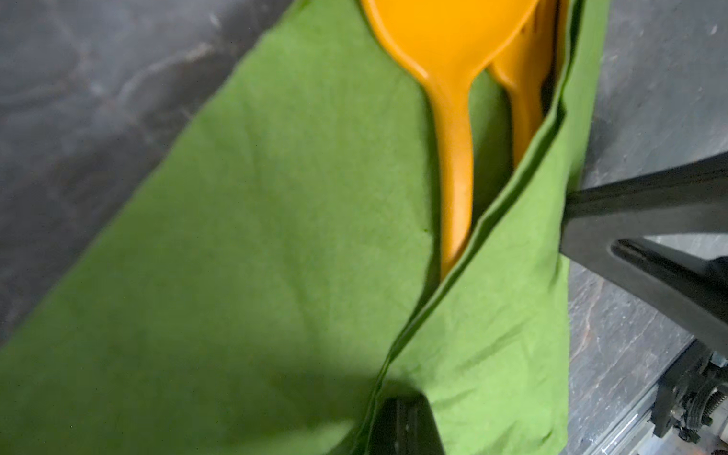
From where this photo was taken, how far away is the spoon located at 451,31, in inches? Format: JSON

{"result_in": 2.4}

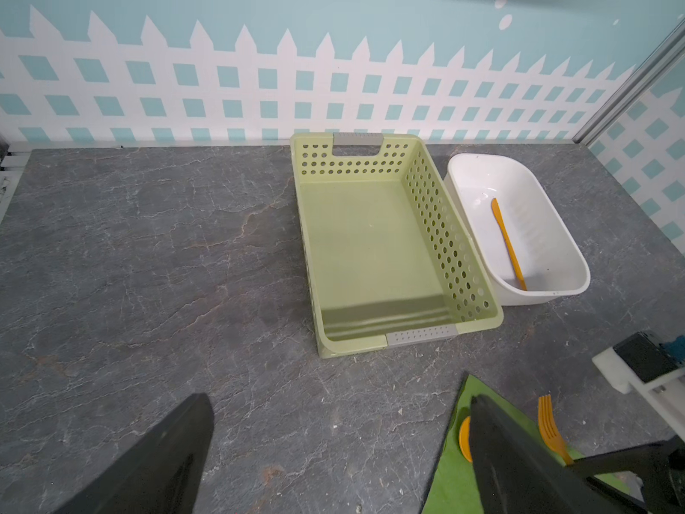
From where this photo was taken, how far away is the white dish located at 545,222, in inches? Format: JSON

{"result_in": 18.4}

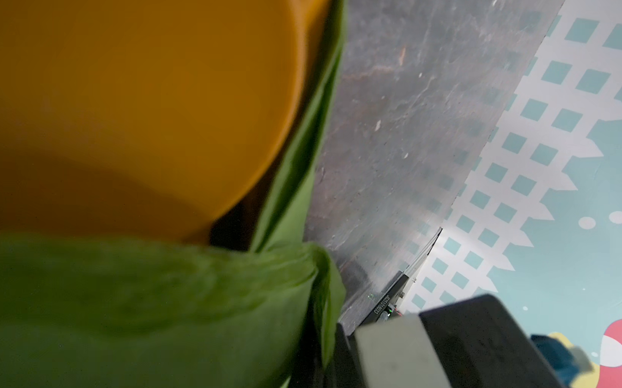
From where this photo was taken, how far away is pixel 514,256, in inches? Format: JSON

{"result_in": 19.6}

